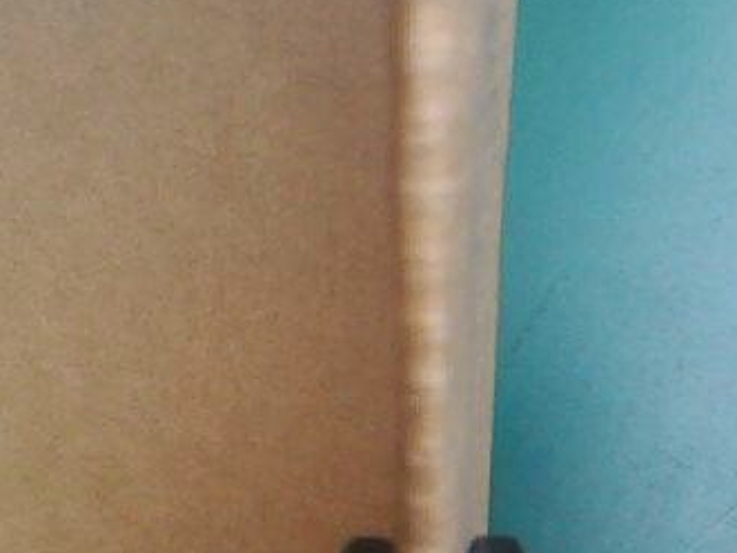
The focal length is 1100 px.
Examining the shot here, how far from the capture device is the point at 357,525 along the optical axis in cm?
18.6

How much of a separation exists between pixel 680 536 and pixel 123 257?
199mm

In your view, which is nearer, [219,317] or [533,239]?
[219,317]

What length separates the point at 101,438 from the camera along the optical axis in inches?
7.39

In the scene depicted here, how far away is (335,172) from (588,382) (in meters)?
0.182

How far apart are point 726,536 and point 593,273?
0.089 meters

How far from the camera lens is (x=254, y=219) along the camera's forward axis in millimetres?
176

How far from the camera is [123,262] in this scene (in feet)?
0.594

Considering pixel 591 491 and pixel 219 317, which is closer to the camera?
pixel 219 317

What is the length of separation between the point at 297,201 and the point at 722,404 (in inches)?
7.59

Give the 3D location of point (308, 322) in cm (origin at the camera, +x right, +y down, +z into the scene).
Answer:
(-1.0, 0.7, 17.8)

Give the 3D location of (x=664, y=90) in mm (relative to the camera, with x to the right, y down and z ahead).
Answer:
(96, -60, 357)

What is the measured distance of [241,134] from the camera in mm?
174

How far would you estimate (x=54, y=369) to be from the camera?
18.6 centimetres

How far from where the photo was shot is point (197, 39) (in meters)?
0.172

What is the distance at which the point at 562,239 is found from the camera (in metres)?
0.348

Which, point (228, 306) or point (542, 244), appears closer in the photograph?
point (228, 306)

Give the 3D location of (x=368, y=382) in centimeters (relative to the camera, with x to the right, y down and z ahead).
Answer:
(0.0, 1.7, 17.9)

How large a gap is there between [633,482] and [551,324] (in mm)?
55

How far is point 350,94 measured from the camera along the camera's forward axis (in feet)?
0.556
